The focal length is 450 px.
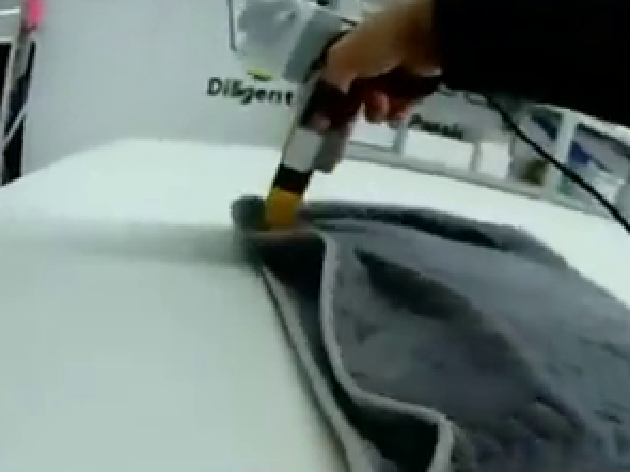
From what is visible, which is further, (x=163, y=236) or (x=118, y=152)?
(x=118, y=152)

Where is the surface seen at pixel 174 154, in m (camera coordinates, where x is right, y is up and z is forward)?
(-0.271, 0.159, 0.828)

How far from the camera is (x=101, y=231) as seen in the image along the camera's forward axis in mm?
344

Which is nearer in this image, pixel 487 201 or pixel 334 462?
pixel 334 462

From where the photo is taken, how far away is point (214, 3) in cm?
245.7

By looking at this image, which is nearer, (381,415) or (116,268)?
(381,415)

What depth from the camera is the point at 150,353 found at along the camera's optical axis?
19.0cm

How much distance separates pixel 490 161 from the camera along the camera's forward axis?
9.070 feet

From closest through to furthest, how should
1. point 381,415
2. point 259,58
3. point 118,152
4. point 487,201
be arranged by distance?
1. point 381,415
2. point 259,58
3. point 118,152
4. point 487,201

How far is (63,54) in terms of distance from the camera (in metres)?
2.212

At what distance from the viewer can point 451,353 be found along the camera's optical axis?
0.673 ft

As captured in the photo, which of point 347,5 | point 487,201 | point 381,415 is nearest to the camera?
point 381,415

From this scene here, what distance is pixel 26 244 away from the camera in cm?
29.4

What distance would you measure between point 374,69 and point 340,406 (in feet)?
0.733

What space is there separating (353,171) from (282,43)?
67.2cm

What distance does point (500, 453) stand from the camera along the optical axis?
0.457 feet

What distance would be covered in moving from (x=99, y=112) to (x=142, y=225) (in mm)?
2473

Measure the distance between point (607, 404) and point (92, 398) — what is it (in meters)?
0.235

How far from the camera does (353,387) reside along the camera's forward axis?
0.510ft

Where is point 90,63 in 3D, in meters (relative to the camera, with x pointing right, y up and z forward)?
(-1.353, 1.051, 2.306)

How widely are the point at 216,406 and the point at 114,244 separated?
0.203 meters

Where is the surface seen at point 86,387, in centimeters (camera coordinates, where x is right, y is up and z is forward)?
(-9.5, -5.5, 15.8)

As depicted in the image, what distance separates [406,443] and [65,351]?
153 millimetres
